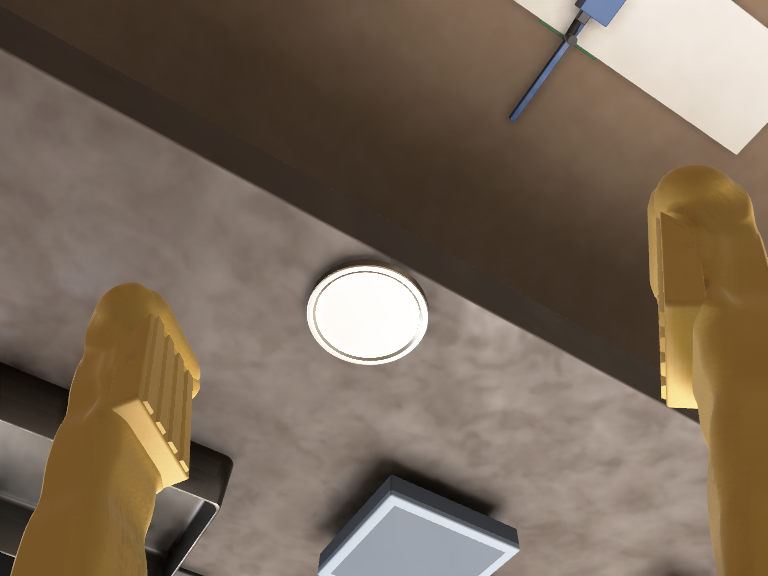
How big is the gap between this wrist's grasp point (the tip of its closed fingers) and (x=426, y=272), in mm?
341

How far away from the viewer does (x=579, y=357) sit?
19.99 inches

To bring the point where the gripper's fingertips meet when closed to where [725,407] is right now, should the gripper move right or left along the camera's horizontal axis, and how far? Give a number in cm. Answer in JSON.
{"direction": "right", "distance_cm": 3.8}

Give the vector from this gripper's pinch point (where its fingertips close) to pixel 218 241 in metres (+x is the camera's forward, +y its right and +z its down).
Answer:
(0.324, -0.126, -0.033)

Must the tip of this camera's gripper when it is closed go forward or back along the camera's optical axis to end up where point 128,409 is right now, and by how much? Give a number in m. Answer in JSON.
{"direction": "back", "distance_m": 0.030}

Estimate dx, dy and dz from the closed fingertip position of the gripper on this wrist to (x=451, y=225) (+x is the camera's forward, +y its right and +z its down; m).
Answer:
(1.109, 0.131, -0.124)

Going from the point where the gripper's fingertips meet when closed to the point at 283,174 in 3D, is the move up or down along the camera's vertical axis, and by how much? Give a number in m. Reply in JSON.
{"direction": "up", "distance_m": 0.084}

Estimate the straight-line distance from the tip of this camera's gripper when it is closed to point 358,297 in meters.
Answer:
0.336

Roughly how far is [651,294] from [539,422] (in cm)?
88.6

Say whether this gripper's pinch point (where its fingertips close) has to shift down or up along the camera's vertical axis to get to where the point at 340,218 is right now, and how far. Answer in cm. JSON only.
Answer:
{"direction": "up", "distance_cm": 5.1}

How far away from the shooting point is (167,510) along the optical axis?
0.623 m

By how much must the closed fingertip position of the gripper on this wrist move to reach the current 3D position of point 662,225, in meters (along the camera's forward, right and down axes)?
(-0.027, 0.045, -0.010)

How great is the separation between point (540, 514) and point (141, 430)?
0.574m

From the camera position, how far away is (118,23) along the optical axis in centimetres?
106.4

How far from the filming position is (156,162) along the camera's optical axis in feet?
1.406

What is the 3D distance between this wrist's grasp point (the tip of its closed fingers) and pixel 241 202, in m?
0.330

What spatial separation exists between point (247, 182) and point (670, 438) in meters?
0.421

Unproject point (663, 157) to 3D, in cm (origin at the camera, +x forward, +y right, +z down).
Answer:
(115.4, 51.8, -24.2)

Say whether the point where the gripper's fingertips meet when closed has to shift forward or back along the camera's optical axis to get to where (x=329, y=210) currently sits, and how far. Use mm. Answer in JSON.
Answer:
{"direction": "forward", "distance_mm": 330}

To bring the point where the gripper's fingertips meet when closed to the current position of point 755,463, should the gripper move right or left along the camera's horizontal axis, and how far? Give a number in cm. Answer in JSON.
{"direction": "right", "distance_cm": 3.6}
